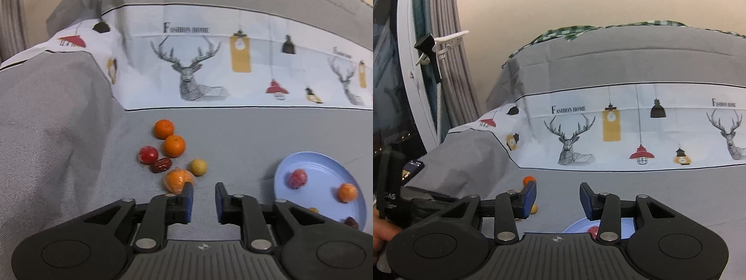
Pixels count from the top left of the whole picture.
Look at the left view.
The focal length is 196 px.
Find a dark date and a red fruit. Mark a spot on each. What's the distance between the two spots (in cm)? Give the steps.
Dark date: pixel (161, 165), depth ≈ 29.6 cm
Red fruit: pixel (148, 154), depth ≈ 29.9 cm
Gap across the image ≈ 2.7 cm
Depth gap = 29.9 − 29.6 = 0.3 cm
Total distance = √(gap across the image² + depth gap²) = √(2.7² + 0.3²) = 2.7 cm
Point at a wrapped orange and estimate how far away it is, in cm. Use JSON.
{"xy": [178, 179], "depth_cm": 26.1}
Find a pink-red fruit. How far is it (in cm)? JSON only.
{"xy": [298, 178], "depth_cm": 29.3}
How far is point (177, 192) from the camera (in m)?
0.262
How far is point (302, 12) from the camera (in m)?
0.494
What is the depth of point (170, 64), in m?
0.488
